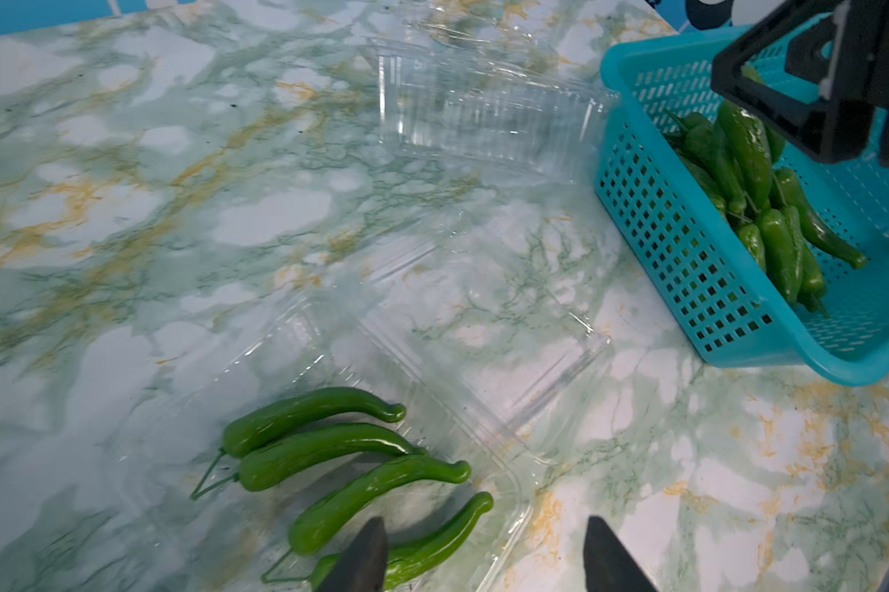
<question>Camera-to-open container seen at x=479, y=436 range? In centimeters, please.</question>
<answer>26.0</answer>
